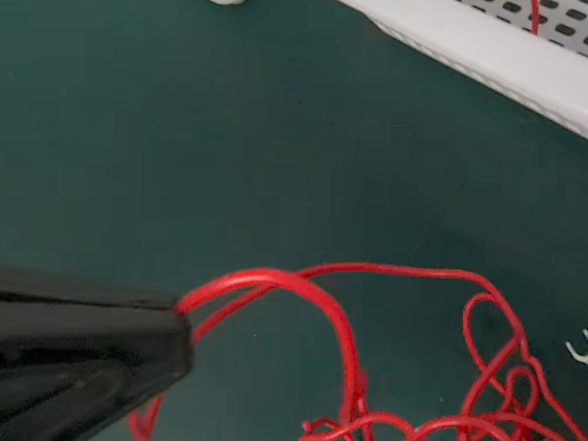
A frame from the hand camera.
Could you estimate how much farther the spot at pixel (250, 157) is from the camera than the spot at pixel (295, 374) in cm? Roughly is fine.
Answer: about 6cm
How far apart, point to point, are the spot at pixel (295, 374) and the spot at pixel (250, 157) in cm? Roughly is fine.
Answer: about 12cm
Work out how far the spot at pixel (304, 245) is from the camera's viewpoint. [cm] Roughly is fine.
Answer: about 30cm
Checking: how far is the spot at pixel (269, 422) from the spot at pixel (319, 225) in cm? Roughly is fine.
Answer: about 9cm
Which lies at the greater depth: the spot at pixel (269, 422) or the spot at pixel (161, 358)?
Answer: the spot at pixel (269, 422)
